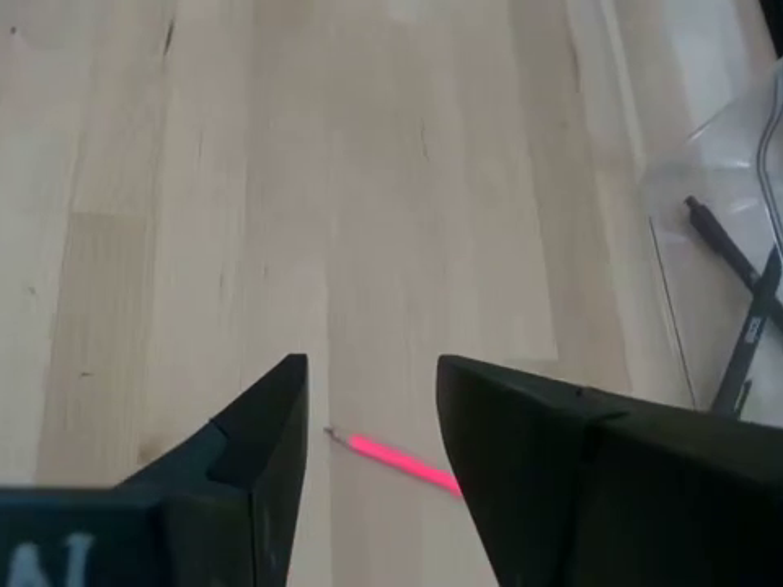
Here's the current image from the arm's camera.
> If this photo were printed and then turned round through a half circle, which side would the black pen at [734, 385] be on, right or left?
left
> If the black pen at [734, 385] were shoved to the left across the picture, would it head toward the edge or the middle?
the middle
